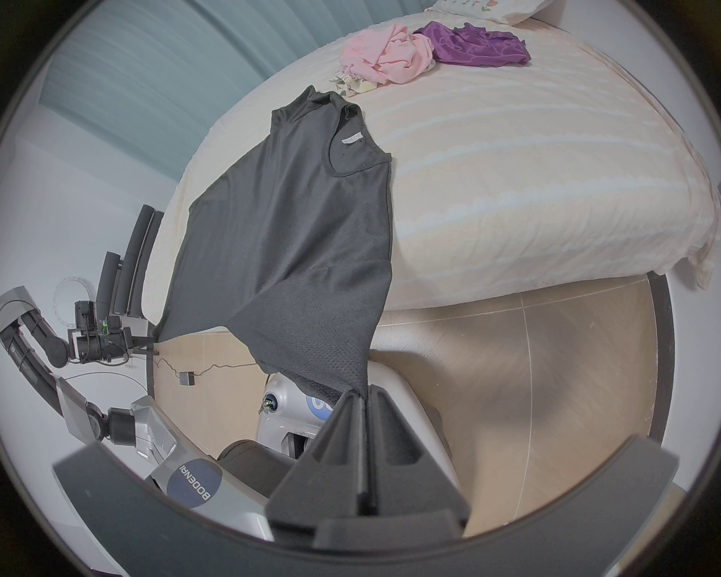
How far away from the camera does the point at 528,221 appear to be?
0.155 metres

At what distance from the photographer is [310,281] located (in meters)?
0.186

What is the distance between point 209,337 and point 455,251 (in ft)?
4.474

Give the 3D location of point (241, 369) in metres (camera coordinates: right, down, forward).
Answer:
(-0.583, 0.397, 0.826)

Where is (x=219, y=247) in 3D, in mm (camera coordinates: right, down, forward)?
(-274, -80, 325)

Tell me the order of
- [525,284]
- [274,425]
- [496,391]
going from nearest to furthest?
[525,284] < [274,425] < [496,391]

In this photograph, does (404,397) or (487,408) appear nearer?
(404,397)

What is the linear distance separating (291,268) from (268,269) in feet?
0.154

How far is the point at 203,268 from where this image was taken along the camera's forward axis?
0.331 m

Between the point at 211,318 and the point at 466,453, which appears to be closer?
the point at 211,318

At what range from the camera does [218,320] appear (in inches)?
10.74

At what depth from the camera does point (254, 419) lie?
738 mm

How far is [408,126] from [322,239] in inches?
8.20

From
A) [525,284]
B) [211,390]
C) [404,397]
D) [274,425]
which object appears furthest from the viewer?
[211,390]

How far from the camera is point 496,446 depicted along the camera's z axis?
390 mm

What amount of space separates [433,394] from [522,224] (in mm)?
511

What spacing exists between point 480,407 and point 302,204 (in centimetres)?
64.4

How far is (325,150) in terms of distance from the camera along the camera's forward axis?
273mm

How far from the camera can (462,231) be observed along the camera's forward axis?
18.0cm

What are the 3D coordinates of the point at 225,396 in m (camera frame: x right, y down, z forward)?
(-0.738, 0.585, 0.849)

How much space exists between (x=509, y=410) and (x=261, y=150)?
3.051 ft

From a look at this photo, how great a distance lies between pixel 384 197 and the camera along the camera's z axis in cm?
20.3

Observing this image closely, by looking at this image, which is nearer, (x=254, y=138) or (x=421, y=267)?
(x=421, y=267)
